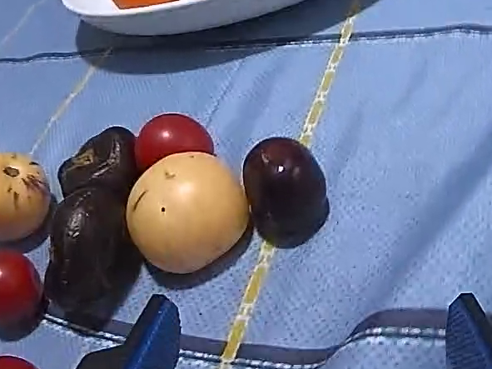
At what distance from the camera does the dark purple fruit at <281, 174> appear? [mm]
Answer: 165 millimeters
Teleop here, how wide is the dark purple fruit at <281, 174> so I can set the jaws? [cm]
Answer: 3 centimeters
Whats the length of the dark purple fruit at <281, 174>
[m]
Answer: 0.04 meters
